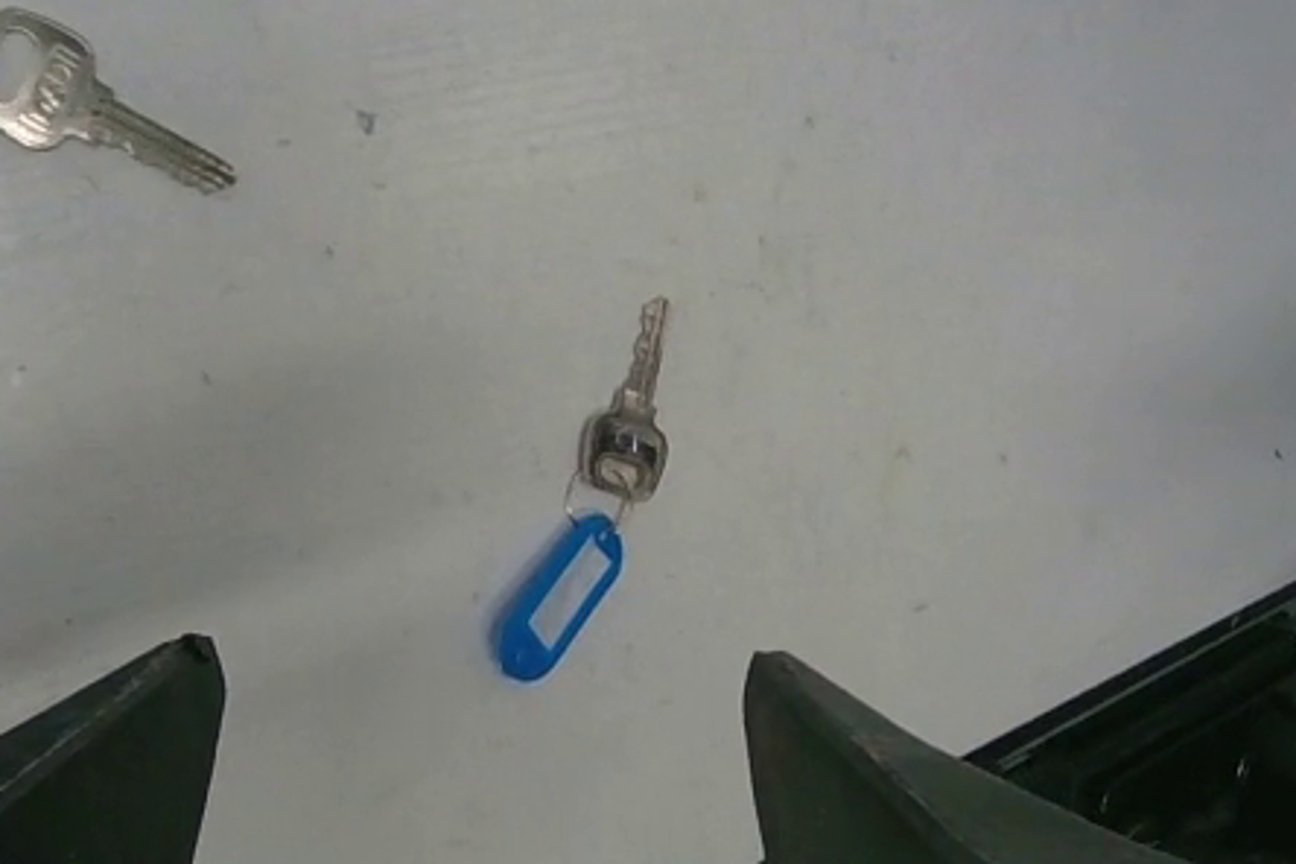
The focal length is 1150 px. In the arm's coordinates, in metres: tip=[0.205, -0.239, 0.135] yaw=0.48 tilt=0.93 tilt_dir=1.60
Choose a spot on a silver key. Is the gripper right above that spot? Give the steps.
Silver key: at (637, 395)
Going straight down, the gripper lands at: (226, 574)
Gap right in the image ≈ 0.106 m
Gap up in the image ≈ 0.042 m
Image right, in the arm's axes = (cos(yaw), sin(yaw)) = (cos(0.48), sin(0.48)) = (0.887, 0.462)
Image up, in the arm's axes = (-sin(yaw), cos(yaw)) = (-0.462, 0.887)
Move = gap right × image right + gap up × image up = 0.106 × (0.887, 0.462) + 0.042 × (-0.462, 0.887) = (0.075, 0.086) m
New position = tip + move = (0.205, -0.239) + (0.075, 0.086) = (0.280, -0.153) m
Length of the move = √(0.075² + 0.086²) = 0.114 m
Lined up (within 0.02 m)? 0.114 ≥ 0.02, so no
